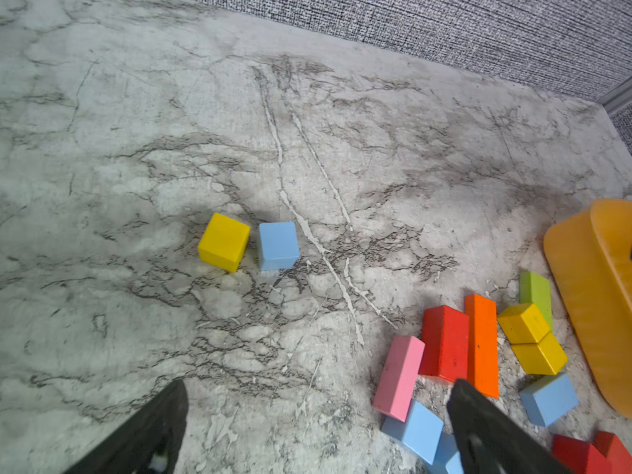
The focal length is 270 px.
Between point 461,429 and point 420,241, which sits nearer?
point 461,429

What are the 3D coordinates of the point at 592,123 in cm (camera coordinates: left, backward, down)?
(-54.9, -53.5, -21.1)

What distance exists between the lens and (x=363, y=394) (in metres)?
0.217

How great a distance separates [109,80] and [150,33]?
71 millimetres

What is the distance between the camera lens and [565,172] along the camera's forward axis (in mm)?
440

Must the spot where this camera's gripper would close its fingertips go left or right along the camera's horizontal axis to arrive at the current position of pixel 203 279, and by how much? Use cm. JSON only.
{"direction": "left", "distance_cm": 8.8}

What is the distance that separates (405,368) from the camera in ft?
0.682

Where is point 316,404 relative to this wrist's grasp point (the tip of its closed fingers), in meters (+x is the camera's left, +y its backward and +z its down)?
(-0.001, -0.109, 0.070)

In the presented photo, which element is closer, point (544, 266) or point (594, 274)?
point (594, 274)

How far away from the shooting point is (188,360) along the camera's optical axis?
187 mm

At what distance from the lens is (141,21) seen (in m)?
0.270

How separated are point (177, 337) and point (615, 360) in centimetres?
42.8

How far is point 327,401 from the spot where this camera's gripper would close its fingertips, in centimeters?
13.2

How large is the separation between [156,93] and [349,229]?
22.0cm

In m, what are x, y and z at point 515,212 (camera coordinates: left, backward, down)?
(-0.269, -0.362, -0.031)

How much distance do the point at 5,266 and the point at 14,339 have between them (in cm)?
4.6

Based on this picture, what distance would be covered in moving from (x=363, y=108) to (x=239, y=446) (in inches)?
13.49

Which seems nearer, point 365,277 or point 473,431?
point 473,431

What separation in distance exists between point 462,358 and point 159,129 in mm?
325

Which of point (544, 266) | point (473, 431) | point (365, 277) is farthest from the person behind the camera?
point (544, 266)

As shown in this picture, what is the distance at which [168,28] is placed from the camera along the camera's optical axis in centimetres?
27.8

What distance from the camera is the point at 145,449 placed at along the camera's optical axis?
3.00 inches

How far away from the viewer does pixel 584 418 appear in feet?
0.922

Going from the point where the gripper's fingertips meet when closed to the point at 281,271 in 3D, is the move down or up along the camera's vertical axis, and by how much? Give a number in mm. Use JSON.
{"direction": "up", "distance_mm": 24}

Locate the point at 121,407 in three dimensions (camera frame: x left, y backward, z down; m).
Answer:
(0.124, -0.166, 0.102)

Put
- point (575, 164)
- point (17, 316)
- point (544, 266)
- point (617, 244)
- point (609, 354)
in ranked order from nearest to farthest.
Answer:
point (17, 316) → point (609, 354) → point (544, 266) → point (617, 244) → point (575, 164)

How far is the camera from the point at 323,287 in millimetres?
238
